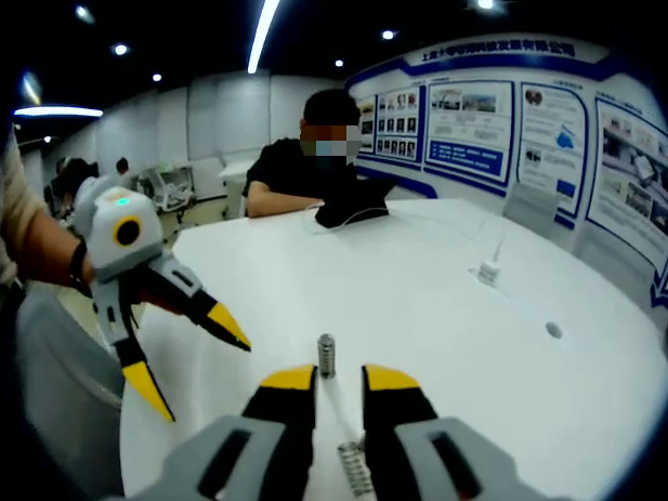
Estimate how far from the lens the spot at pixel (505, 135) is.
Maybe 1440 mm.
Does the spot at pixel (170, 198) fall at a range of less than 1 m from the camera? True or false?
false
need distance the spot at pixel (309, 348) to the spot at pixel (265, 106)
I get 4763 mm.
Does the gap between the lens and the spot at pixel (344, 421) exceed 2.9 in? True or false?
true
